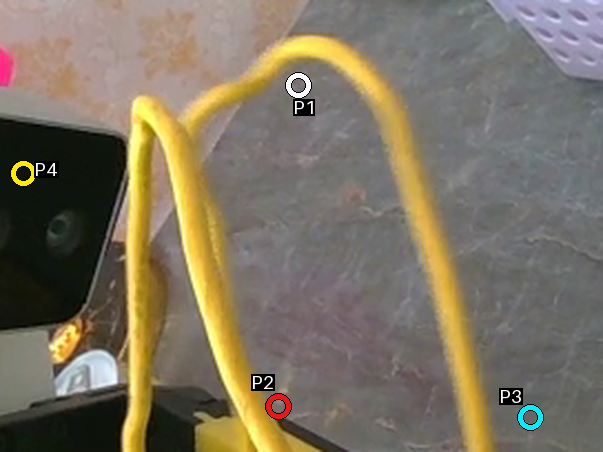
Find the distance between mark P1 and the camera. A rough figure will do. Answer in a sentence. From the viewpoint of this photo, mark P1 is 587 mm away.
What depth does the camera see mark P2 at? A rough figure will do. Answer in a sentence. The camera is separated from mark P2 by 438 mm.
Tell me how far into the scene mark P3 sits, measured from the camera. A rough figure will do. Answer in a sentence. The depth at mark P3 is 331 mm.
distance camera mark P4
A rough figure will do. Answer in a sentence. In this image, the depth of mark P4 is roughly 159 mm.
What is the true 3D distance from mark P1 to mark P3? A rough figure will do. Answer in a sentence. Mark P3 lies at a distance from mark P1 of about 319 mm.
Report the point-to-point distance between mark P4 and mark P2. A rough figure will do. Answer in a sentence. A straight line from mark P4 to mark P2 would be 299 mm long.
